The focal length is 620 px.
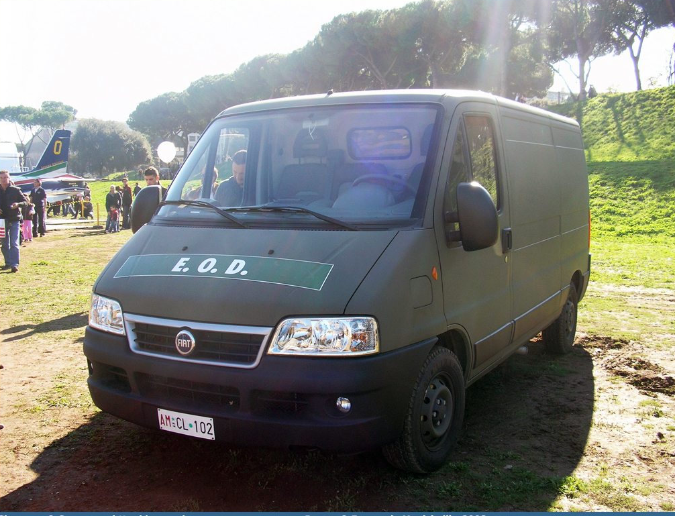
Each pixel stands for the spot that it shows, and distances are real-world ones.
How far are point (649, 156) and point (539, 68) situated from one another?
85.9 ft

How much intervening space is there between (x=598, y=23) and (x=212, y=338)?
48.4 metres

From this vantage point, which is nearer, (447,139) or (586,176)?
(447,139)

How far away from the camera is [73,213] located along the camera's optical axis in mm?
35501

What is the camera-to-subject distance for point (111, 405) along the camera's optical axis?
3637 mm

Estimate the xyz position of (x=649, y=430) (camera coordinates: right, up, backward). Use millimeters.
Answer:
(2266, -1251, -4522)

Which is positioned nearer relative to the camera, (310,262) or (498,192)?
(310,262)

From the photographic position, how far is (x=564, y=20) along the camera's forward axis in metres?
45.4

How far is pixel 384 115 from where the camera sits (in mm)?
3985

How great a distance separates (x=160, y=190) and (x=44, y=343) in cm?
309

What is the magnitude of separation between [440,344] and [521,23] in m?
44.1

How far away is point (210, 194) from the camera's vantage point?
4355 millimetres

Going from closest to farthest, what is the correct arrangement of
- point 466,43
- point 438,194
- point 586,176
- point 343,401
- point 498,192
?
point 343,401, point 438,194, point 498,192, point 586,176, point 466,43

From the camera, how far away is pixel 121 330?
3.62m

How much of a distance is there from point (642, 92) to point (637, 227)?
704 inches

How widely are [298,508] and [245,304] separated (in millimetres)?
1165

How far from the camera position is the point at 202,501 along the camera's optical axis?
3467 millimetres

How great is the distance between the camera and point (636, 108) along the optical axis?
3358 centimetres

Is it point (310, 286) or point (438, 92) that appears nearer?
point (310, 286)

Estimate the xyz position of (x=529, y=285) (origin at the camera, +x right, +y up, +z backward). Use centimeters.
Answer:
(155, -22, -502)

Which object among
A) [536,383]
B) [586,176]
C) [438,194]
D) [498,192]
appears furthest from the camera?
[586,176]

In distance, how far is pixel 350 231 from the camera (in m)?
3.51

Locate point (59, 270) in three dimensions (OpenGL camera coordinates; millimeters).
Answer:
(-5691, -247, -12806)
